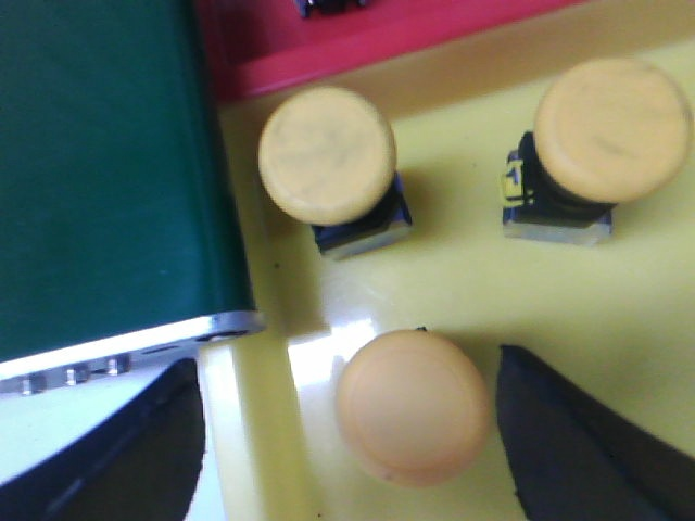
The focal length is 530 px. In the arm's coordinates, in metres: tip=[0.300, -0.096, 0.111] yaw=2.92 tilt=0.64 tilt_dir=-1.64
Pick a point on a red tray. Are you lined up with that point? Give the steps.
Red tray: at (375, 32)
Going straight down, the gripper lands at: (366, 395)
Gap right in the image ≈ 0.004 m
Gap up in the image ≈ 0.134 m
Image right, in the arm's axes = (cos(yaw), sin(yaw)) = (cos(2.92), sin(2.92)) = (-0.976, 0.220)
Image up, in the arm's axes = (-sin(yaw), cos(yaw)) = (-0.220, -0.976)
Move = gap right · image right + gap up · image up = 0.004 · (-0.976, 0.220) + 0.134 · (-0.220, -0.976) = (-0.033, -0.130) m
New position = tip + move = (0.300, -0.096) + (-0.033, -0.130) = (0.267, -0.226) m
Length of the move = √((-0.033)² + (-0.130)²) = 0.134 m
Lined up (within 0.02 m)? 0.134 ≥ 0.02, so no
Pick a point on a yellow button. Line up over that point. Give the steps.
Yellow button: at (327, 152)
Going straight down, the gripper lands at: (366, 395)
Gap right in the image ≈ -0.008 m
Gap up in the image ≈ 0.065 m
Image right, in the arm's axes = (cos(yaw), sin(yaw)) = (cos(2.92), sin(2.92)) = (-0.976, 0.220)
Image up, in the arm's axes = (-sin(yaw), cos(yaw)) = (-0.220, -0.976)
Move = gap right · image right + gap up · image up = -0.008 · (-0.976, 0.220) + 0.065 · (-0.220, -0.976) = (-0.006, -0.065) m
New position = tip + move = (0.300, -0.096) + (-0.006, -0.065) = (0.294, -0.161) m
Length of the move = √((-0.006)² + (-0.065)²) = 0.065 m
Lined up before moving (within 0.02 m)? 0.065 ≥ 0.02, so no
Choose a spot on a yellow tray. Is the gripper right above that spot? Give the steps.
Yellow tray: at (604, 312)
Going straight down, the gripper lands at: (366, 395)
Gap right in the image ≈ 0.084 m
Gap up in the image ≈ 0.029 m
Image right, in the arm's axes = (cos(yaw), sin(yaw)) = (cos(2.92), sin(2.92)) = (-0.976, 0.220)
Image up, in the arm's axes = (-sin(yaw), cos(yaw)) = (-0.220, -0.976)
Move = gap right · image right + gap up · image up = 0.084 · (-0.976, 0.220) + 0.029 · (-0.220, -0.976) = (-0.088, -0.010) m
New position = tip + move = (0.300, -0.096) + (-0.088, -0.010) = (0.212, -0.106) m
Length of the move = √((-0.088)² + (-0.010)²) = 0.089 m
Lined up (within 0.02 m)? 0.089 ≥ 0.02, so no
